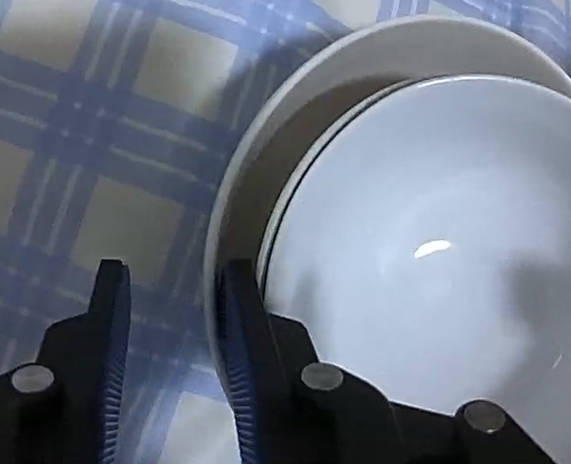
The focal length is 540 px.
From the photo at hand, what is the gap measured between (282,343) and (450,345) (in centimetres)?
8.1

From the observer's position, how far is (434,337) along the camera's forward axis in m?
0.154

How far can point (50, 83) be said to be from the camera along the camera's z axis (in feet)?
0.508

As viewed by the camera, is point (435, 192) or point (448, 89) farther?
point (435, 192)

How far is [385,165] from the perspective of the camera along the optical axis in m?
0.132

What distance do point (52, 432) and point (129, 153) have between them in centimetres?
10.9

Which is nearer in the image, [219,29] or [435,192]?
[435,192]

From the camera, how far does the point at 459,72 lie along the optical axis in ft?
0.476

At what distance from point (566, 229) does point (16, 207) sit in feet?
0.551

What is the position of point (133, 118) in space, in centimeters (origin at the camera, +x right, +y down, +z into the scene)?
(-4.8, -3.6, 16.1)

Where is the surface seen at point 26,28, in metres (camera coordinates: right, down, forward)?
(-0.085, -0.067, 0.154)

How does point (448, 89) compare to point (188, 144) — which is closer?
point (448, 89)

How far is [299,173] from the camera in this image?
11.9cm

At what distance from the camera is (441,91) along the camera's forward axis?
123mm

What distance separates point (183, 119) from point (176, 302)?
5.8 cm

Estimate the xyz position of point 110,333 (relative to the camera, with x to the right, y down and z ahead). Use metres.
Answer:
(-0.030, 0.019, 0.091)

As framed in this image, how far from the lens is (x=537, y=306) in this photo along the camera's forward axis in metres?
0.156

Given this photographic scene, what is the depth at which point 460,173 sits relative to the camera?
0.467 ft

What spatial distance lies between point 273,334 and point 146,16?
0.401 feet

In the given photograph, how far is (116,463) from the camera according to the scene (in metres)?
0.153

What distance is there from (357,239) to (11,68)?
121mm

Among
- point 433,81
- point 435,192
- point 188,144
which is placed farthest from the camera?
point 188,144

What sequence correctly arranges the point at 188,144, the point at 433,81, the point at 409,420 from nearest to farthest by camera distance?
the point at 409,420
the point at 433,81
the point at 188,144
